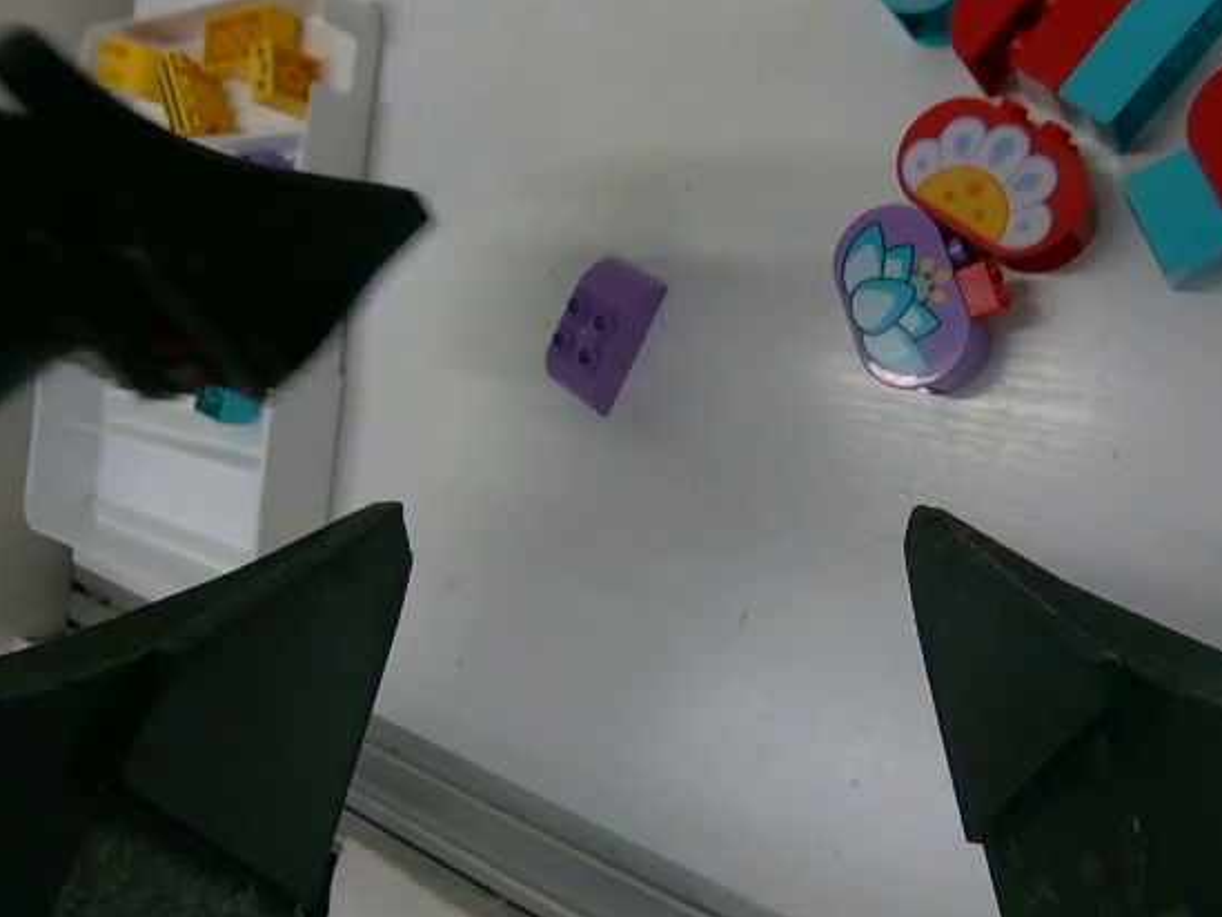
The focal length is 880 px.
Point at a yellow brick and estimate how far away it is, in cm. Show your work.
Pixel: (283, 72)
Edges: (271, 106), (290, 49)
Apparent span = sqrt((290 - 271)^2 + (106 - 49)^2) = 60 px
Physical span ≈ 3.4 cm
Distance from the camera = focal length * physical span / apparent span = 880 * 3.4 / 60 = 49.9 cm
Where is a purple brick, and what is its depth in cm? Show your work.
Pixel: (611, 310)
Edges: (572, 391), (632, 266)
Apparent span = sqrt((632 - 572)^2 + (391 - 266)^2) = 139 px
Physical span ≈ 5.9 cm
Distance from the camera = focal length * physical span / apparent span = 880 * 5.9 / 139 = 37.4 cm
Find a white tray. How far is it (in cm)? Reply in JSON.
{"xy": [161, 495], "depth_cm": 57.3}
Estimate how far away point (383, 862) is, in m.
0.445
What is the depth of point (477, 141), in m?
0.435
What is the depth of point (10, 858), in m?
0.065
